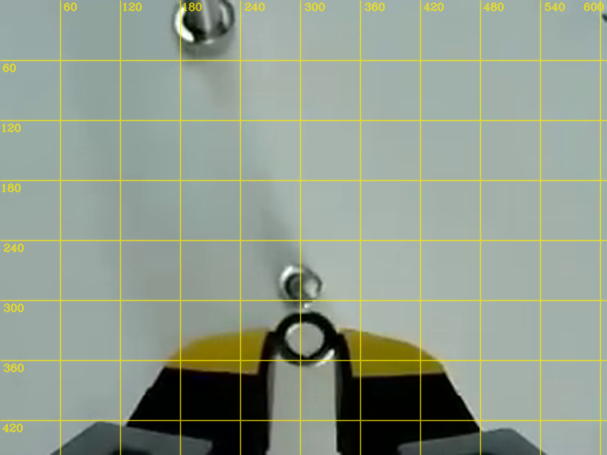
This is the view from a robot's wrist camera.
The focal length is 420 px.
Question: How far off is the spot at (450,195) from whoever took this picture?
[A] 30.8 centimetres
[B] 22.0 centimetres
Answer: B

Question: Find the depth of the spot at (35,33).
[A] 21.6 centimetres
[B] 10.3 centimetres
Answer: A

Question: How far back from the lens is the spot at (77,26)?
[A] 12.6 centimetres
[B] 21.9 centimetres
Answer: B

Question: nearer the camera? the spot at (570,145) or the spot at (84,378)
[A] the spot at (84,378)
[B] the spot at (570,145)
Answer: A

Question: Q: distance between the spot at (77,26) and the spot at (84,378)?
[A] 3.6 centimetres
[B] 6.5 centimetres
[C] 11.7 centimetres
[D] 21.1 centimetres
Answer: D

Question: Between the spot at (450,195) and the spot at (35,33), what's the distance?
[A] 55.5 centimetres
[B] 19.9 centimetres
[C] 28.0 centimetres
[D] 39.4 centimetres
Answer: C

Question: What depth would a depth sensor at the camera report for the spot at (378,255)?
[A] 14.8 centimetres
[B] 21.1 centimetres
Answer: B

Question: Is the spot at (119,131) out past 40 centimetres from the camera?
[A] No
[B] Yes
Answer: A

